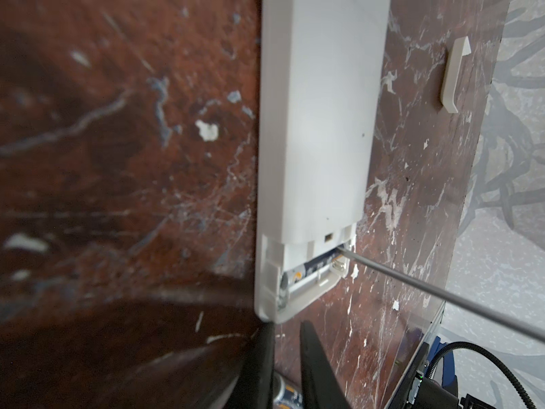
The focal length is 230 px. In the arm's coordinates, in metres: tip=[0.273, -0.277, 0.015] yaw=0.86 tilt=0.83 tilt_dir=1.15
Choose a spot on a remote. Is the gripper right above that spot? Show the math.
Remote: pixel (315, 141)
Where the gripper would land: (272, 326)
Gap right in the picture ≈ 0.004 m
Gap up in the picture ≈ 0.072 m
Picture right, in the arm's axes = (cos(yaw), sin(yaw)) = (cos(0.86), sin(0.86)) = (0.652, 0.758)
Picture up, in the arm's axes = (-sin(yaw), cos(yaw)) = (-0.758, 0.652)
Move = gap right · picture right + gap up · picture up = 0.004 · (0.652, 0.758) + 0.072 · (-0.758, 0.652) = (-0.052, 0.050) m
New position = tip + move = (0.273, -0.277) + (-0.052, 0.050) = (0.221, -0.227) m
Distance to move = √((-0.052)² + 0.050²) = 0.072 m
Lined up (within 0.02 m)? 0.072 ≥ 0.02, so no
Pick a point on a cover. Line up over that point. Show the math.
Cover: pixel (455, 76)
Where the gripper would land: (272, 326)
Gap right in the picture ≈ 0.214 m
Gap up in the picture ≈ 0.125 m
Picture right, in the arm's axes = (cos(yaw), sin(yaw)) = (cos(0.86), sin(0.86)) = (0.652, 0.758)
Picture up, in the arm's axes = (-sin(yaw), cos(yaw)) = (-0.758, 0.652)
Move = gap right · picture right + gap up · picture up = 0.214 · (0.652, 0.758) + 0.125 · (-0.758, 0.652) = (0.045, 0.244) m
New position = tip + move = (0.273, -0.277) + (0.045, 0.244) = (0.318, -0.033) m
Distance to move = √(0.045² + 0.244²) = 0.248 m
Lined up to begin with (within 0.02 m)? 0.248 ≥ 0.02, so no
